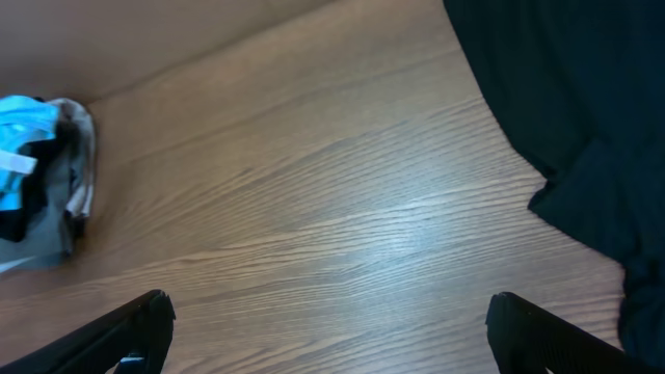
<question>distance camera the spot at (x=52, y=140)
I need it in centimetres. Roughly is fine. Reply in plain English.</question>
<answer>It's roughly 60 centimeters from the lens.</answer>
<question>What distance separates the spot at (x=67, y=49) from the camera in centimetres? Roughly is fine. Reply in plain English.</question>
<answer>Close to 58 centimeters.</answer>
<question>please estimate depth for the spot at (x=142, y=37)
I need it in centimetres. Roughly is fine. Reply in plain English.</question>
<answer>About 59 centimeters from the camera.</answer>
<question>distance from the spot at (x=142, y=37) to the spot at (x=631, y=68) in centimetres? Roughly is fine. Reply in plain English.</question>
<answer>Roughly 74 centimeters in a straight line.</answer>
